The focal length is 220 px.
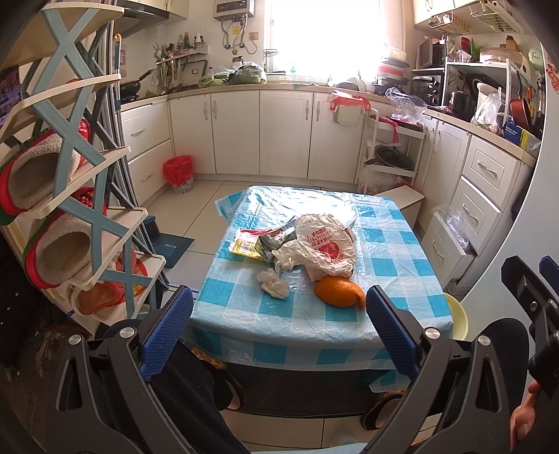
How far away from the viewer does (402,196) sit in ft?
3.490

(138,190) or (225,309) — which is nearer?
(225,309)

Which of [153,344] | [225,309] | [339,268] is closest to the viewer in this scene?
[153,344]

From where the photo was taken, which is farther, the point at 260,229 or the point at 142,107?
the point at 142,107

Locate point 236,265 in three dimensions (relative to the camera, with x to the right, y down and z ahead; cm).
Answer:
(-8.4, 7.6, 42.3)

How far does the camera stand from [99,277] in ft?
0.942

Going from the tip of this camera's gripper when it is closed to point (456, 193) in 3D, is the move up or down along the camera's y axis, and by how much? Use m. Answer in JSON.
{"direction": "up", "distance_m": 0.203}

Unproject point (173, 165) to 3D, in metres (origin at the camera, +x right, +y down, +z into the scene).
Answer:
(-0.773, -0.461, 1.423)

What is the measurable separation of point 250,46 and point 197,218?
159.6cm

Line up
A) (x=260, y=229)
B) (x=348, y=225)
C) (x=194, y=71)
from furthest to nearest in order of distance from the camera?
(x=194, y=71) > (x=260, y=229) > (x=348, y=225)

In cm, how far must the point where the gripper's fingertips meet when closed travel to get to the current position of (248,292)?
25.9

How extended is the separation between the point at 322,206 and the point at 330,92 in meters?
1.033

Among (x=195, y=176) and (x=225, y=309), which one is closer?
(x=225, y=309)

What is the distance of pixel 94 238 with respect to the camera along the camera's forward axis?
0.925ft

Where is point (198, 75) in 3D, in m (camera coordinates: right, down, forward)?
(-0.709, -1.354, 1.481)

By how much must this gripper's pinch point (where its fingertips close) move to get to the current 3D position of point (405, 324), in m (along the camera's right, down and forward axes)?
(0.054, 0.006, -0.059)

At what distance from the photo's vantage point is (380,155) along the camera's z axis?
1253 millimetres

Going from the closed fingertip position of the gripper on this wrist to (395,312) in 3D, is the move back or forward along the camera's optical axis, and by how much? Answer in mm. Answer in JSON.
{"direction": "back", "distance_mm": 50}

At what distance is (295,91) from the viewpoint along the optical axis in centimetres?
122.7

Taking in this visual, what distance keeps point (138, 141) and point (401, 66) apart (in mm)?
2050

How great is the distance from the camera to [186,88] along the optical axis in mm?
1506

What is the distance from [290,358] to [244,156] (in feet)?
4.867

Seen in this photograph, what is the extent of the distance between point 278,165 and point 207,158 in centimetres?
57.3

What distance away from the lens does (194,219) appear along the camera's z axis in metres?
1.289

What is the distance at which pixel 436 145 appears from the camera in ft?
3.049

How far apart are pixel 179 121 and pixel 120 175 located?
1144 millimetres

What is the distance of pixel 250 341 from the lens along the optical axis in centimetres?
31.0
